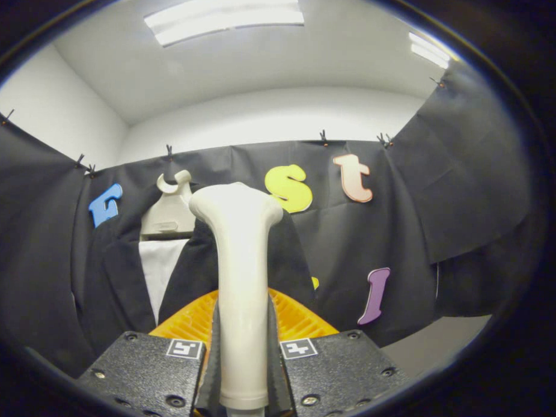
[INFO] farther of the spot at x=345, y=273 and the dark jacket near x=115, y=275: the spot at x=345, y=273
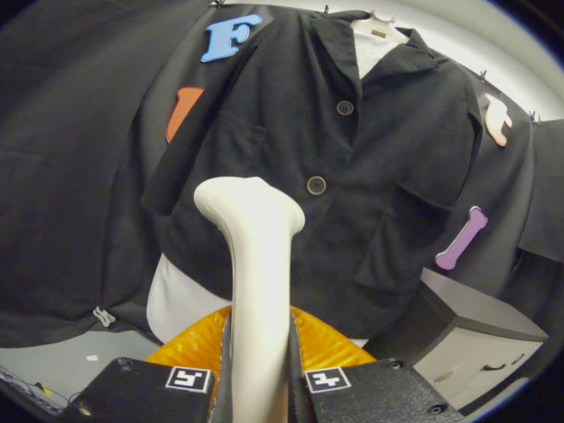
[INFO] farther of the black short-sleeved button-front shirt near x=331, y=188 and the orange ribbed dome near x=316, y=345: the black short-sleeved button-front shirt
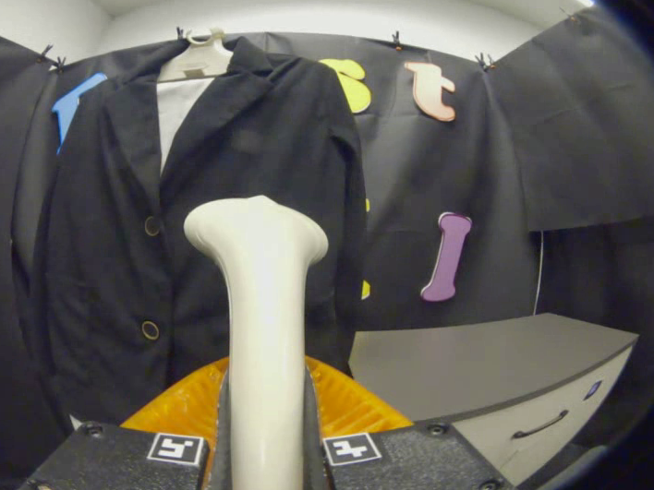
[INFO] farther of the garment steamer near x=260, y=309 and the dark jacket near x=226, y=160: the dark jacket
